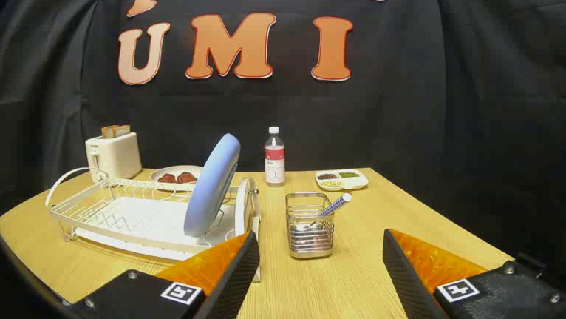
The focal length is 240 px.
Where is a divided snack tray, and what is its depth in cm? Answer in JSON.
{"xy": [342, 179], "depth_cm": 70.2}
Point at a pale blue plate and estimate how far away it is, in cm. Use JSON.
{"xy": [213, 185], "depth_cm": 27.3}
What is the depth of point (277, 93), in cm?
87.0
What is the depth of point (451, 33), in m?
0.849
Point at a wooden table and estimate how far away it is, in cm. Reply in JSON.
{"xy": [319, 311], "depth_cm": 20.7}
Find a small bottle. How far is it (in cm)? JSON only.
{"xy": [275, 157], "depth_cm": 66.3}
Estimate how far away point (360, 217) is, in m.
0.479
